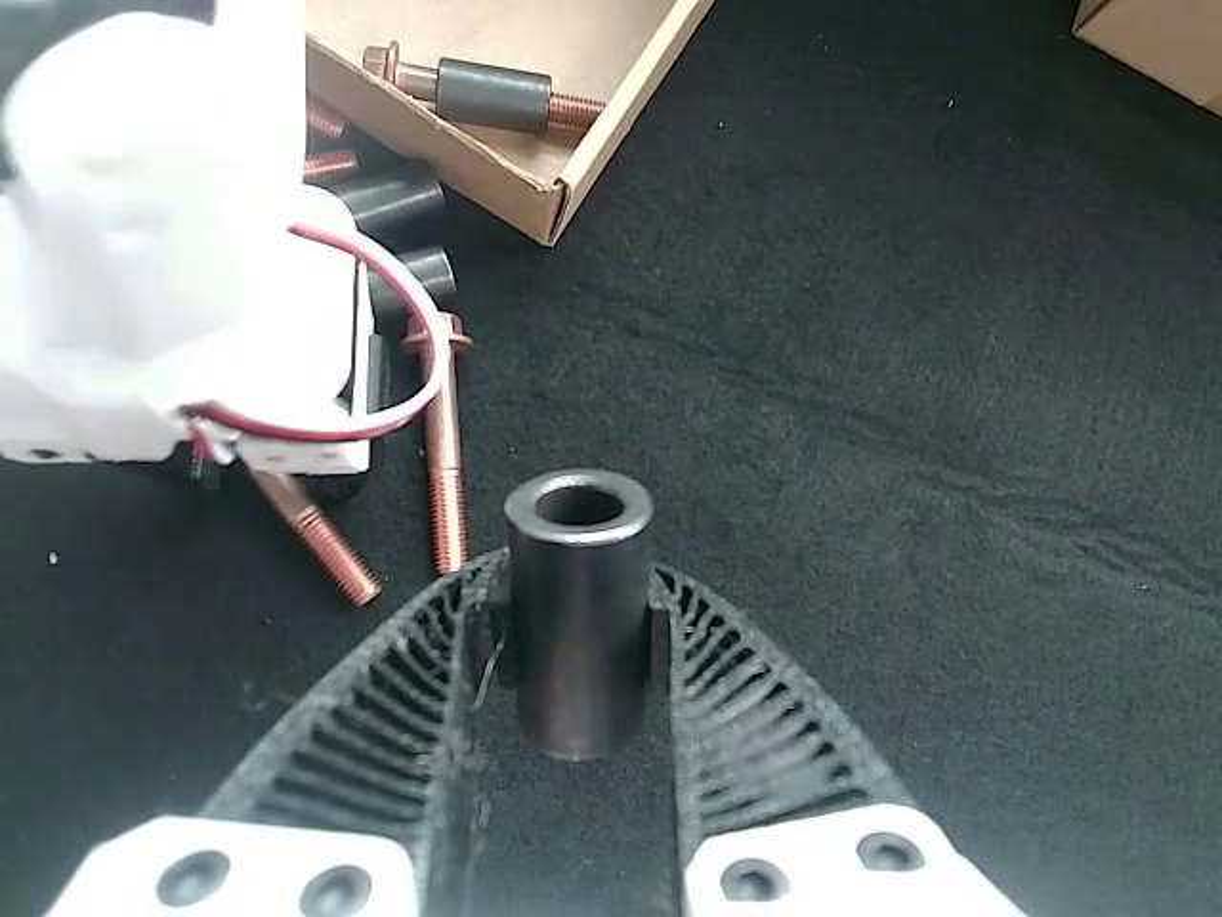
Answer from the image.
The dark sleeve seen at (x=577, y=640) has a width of 2 centimeters.
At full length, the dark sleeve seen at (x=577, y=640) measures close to 4 centimeters.
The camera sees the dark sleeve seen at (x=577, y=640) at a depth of 12 centimeters.
